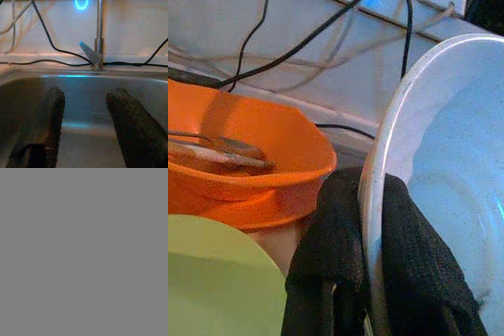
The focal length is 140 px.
I wonder if the spot at pixel (125, 41) is further away from the camera than the spot at pixel (31, 81). Answer in JSON.
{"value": true}
Give me the range from the camera to the faucet seen at (98, 35). Report lengths in centimetres. Answer in JSON.
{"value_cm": 37.9}
What is the depth value of the spot at pixel (131, 21) in centimetres? Answer in JSON.
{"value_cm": 41.1}
Could you estimate how far the spot at pixel (19, 74) is from the camera in centimetres? Answer in JSON.
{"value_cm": 38.7}
How much distance separates the camera from the spot at pixel (134, 30) in centimetres? Answer in JSON.
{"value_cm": 42.0}
What's the distance between the spot at pixel (31, 81) and the faucet seen at (98, 35) in centimetres? Answer in JSON.
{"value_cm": 22.2}
Judging from the image, how far is the spot at pixel (134, 30) from the spot at pixel (131, 21) in centimetres? Answer in JSON.
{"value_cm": 2.7}
the depth at the spot at pixel (88, 65) in centimetres? Answer in JSON.
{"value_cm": 44.7}
